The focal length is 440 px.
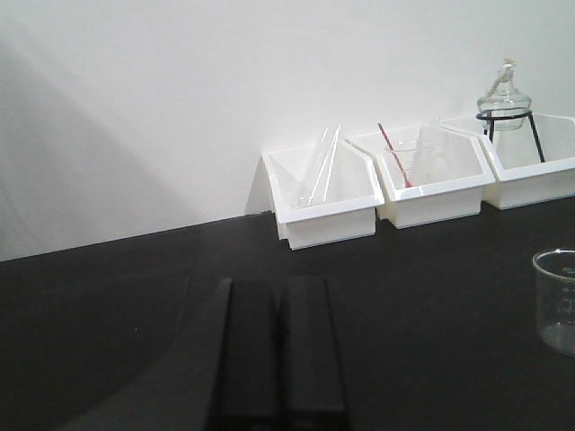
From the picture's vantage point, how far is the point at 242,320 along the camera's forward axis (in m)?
0.096

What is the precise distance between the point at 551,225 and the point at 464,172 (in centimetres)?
13.8

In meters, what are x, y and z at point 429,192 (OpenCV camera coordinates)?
(0.214, -0.005, 0.628)

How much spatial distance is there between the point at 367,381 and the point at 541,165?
2.201 feet

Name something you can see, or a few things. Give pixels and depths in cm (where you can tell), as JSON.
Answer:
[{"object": "beaker", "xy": [557, 301]}, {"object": "black benchtop", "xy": [448, 270], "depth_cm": 52.5}, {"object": "white bins", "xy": [327, 221], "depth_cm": 63.6}]

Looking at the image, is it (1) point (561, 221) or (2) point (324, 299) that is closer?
(2) point (324, 299)

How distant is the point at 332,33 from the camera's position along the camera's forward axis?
0.781m

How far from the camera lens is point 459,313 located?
440 mm

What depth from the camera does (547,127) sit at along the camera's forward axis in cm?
72.8

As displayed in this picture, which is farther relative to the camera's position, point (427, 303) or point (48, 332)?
point (48, 332)

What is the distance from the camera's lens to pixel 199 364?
7.9cm

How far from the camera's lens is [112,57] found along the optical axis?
0.745 m

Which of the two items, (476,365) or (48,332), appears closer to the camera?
(476,365)

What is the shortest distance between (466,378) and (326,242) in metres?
0.313

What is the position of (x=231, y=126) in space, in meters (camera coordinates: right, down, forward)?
(-0.083, -0.125, 0.799)

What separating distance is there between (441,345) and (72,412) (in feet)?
1.097

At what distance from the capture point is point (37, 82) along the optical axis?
74.1cm

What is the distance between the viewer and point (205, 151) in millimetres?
805
